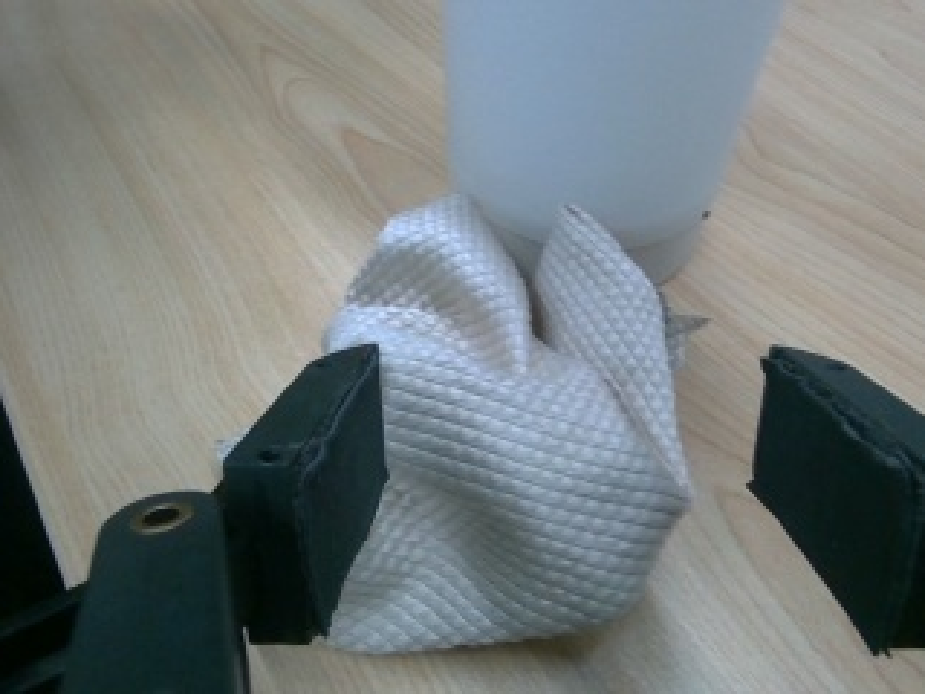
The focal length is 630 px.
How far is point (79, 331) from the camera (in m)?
0.177
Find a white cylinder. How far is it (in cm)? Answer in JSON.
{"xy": [599, 85], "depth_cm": 13.4}
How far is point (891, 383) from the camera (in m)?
0.178
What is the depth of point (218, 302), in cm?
18.6
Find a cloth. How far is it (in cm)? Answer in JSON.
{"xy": [536, 495], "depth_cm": 12.0}
